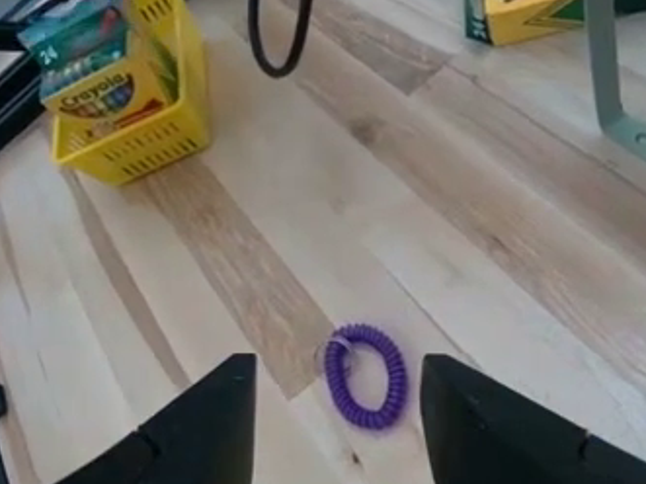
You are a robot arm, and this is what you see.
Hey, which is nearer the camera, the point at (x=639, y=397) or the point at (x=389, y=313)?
Between the point at (x=389, y=313) and the point at (x=639, y=397), the nearer to the camera turns out to be the point at (x=639, y=397).
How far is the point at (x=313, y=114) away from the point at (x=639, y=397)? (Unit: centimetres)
Measured in 3D, the distance from the point at (x=313, y=114) to the point at (x=639, y=397) is 27.2cm.
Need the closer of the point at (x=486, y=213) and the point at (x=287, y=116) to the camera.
Of the point at (x=486, y=213) and the point at (x=287, y=116), the lower depth value goes to the point at (x=486, y=213).
